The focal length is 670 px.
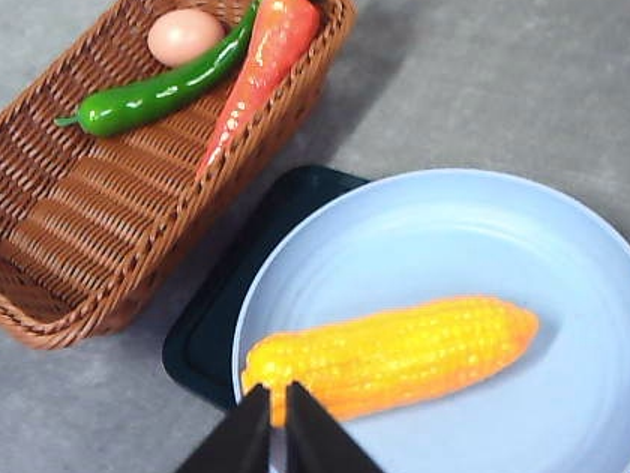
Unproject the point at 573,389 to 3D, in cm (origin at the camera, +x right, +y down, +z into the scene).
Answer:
(11.8, 7.0, 31.8)

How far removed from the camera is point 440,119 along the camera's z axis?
445mm

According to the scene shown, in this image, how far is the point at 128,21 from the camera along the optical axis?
1.665 feet

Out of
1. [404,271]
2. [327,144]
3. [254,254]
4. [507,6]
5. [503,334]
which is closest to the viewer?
[503,334]

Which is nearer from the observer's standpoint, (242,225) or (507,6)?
(242,225)

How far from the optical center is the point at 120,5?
50.2cm

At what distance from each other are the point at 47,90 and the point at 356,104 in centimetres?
21.8

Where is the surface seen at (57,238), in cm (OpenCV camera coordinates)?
(-17.5, 0.1, 45.2)

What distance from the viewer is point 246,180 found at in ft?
1.416

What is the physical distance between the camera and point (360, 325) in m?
0.316

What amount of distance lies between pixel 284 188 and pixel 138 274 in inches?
4.83

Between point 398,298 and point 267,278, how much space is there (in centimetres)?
7.1

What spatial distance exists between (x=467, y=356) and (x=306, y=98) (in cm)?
21.9

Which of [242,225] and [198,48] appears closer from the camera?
[242,225]

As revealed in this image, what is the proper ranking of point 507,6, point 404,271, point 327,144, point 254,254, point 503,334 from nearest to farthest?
point 503,334
point 404,271
point 254,254
point 327,144
point 507,6

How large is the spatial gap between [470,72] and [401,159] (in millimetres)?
84

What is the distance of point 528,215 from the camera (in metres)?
0.362

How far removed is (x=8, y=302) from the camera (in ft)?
1.172

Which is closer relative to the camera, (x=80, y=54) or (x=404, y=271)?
(x=404, y=271)

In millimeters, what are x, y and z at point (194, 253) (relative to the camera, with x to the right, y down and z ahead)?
(-77, 11, 427)

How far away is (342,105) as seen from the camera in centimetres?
47.4

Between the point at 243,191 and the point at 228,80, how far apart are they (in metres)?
0.101

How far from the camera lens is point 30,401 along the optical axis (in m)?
0.391
